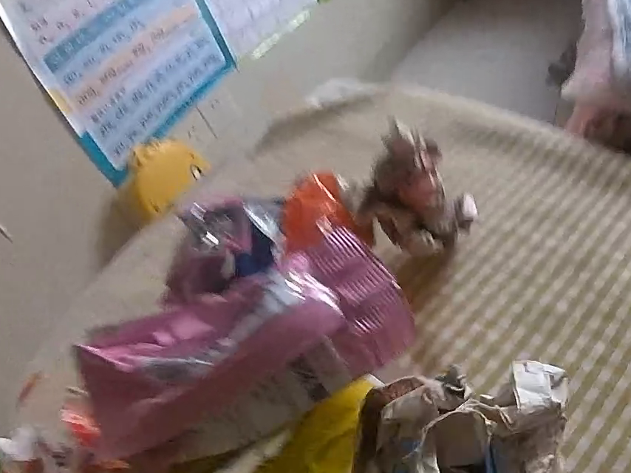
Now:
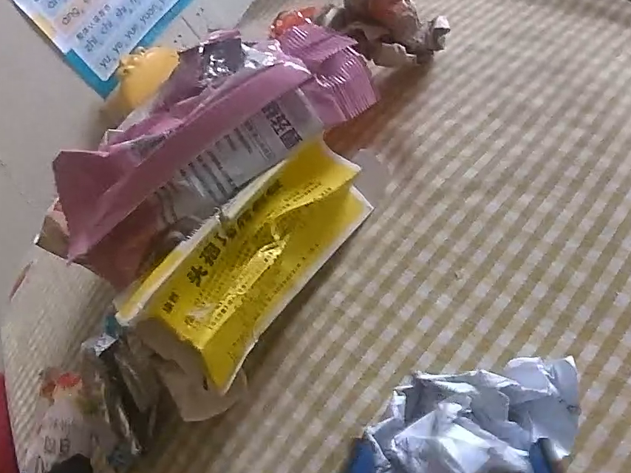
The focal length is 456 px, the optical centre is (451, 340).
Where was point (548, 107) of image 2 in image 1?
[571, 314]
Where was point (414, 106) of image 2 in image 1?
[438, 301]
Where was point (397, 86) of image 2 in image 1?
[419, 274]
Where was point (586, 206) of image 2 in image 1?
[603, 434]
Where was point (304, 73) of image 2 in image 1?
[336, 315]
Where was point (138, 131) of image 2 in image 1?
[161, 328]
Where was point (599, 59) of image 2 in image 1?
[621, 252]
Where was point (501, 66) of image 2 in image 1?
[524, 257]
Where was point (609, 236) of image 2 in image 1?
[622, 466]
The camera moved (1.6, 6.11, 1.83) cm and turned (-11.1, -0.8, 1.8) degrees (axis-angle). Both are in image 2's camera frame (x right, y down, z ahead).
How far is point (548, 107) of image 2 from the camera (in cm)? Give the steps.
Match in image 1: (571, 314)
Lens distortion: too large to triangulate
Depth ~ 21.4 cm
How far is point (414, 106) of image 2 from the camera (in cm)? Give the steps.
Match in image 1: (438, 301)
Lens distortion: too large to triangulate
Depth ~ 23.4 cm
